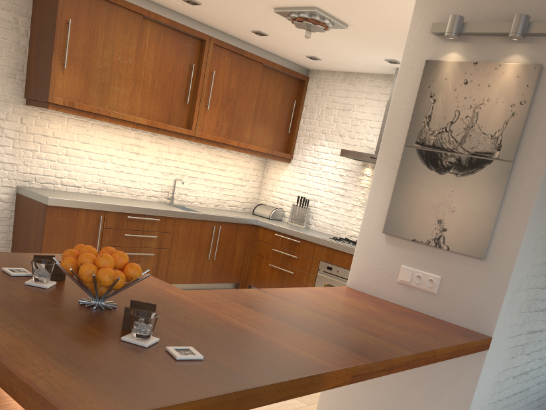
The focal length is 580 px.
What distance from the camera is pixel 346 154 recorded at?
21.7 ft

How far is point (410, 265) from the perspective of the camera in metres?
3.47

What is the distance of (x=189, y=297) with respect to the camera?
2.62m

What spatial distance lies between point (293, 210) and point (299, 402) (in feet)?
12.5

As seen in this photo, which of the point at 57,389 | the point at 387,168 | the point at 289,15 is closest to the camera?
the point at 57,389

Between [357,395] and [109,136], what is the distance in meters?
3.98

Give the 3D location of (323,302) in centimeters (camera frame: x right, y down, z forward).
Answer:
(27, 52, 309)

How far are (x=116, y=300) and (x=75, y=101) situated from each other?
3600 millimetres

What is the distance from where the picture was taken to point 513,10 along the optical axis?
10.7ft

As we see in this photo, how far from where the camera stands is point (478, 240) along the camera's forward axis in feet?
10.5

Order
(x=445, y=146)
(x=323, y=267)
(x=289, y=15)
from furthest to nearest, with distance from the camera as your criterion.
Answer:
(x=323, y=267)
(x=289, y=15)
(x=445, y=146)

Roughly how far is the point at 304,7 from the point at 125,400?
414 cm

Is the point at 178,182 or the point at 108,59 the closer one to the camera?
the point at 108,59

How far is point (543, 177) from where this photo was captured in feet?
10.0

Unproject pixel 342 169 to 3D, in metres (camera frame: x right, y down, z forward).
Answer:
(0.84, -0.41, 7.21)

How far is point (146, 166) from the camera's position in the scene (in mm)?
6659

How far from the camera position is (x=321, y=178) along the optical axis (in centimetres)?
741

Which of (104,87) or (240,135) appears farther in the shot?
(240,135)

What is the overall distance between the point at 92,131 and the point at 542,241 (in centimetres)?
448

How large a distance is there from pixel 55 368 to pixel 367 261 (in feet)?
8.08

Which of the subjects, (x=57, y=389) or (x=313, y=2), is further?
(x=313, y=2)

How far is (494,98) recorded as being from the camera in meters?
3.24

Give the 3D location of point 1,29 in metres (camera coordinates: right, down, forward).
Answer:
(-2.34, -1.48, 5.34)
